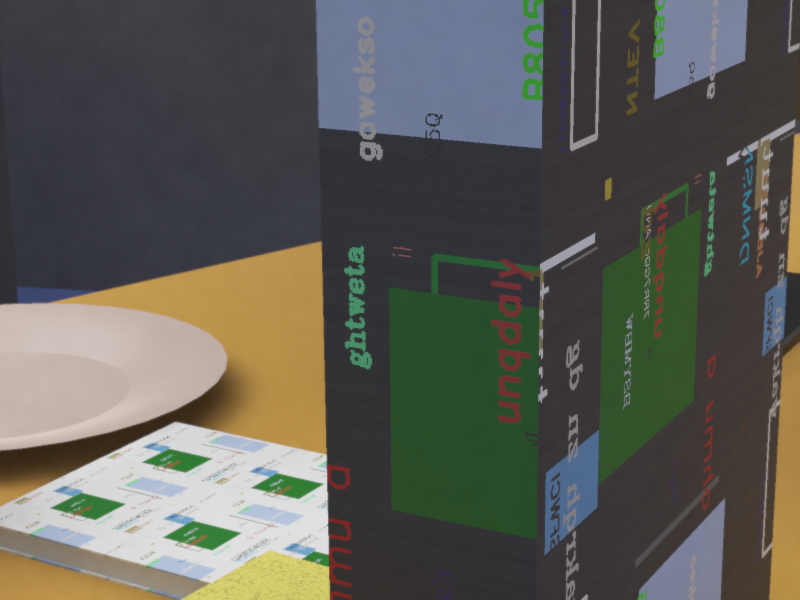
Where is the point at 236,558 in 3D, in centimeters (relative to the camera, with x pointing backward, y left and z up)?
(-71.2, 6.6, -10.5)

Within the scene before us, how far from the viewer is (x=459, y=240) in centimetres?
42.5

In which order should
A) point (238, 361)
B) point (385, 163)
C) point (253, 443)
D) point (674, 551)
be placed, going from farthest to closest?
point (238, 361) > point (253, 443) > point (674, 551) > point (385, 163)

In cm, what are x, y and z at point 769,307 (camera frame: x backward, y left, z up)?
(-59.4, -12.5, -0.3)

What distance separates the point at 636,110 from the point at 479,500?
0.11 meters

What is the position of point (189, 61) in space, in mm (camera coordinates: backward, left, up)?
(-3329, 399, 452)

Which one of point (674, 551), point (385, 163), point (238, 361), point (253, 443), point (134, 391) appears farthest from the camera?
point (238, 361)

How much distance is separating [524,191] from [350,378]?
0.07 metres

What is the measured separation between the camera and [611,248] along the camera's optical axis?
0.46m

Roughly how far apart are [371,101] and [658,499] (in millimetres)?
162

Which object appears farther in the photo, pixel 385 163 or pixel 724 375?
pixel 724 375

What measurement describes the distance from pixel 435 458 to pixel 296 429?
0.45 meters

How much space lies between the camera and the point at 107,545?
72.5 centimetres

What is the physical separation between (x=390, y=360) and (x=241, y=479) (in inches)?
14.26

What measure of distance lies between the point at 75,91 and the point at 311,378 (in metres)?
2.54

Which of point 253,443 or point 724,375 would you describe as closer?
point 724,375

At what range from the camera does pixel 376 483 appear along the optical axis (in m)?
0.46

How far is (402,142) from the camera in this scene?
426 mm

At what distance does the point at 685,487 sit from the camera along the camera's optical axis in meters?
0.54

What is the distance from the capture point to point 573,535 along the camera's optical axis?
458 mm

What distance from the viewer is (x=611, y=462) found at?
47.7cm

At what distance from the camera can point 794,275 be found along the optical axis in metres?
1.12

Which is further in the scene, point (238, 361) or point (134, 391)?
point (238, 361)
